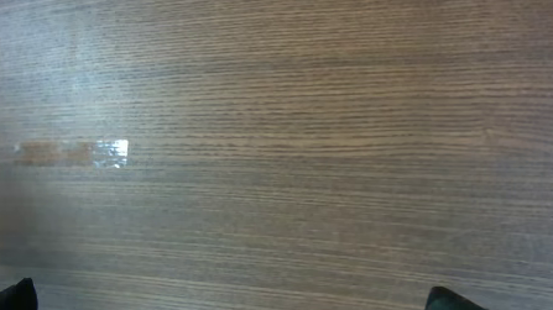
What's the range from the camera to point x=214, y=145, in centimetres? Roughly is fine. Answer: 25cm.
Guess how far point x=177, y=193 is from the lens. (Unit: centimetres) Roughly is fine. Answer: 25cm.
Where along the depth axis is point x=155, y=135, counting from the camera, in centimetres? Roughly is fine. Answer: 25cm.
For this image, determine the depth of point x=317, y=292. (Unit: centimetres) Roughly is fine. Answer: 25cm.
How far away does point x=236, y=288 sit from the point where this was shot, in centimetres? Roughly is fine. Answer: 25cm.
Find the depth of point x=177, y=247. (Unit: centimetres) Roughly is fine. Answer: 26cm.
For this image, is point x=281, y=263 less than 10cm away from the camera? (Y/N) Answer: N.
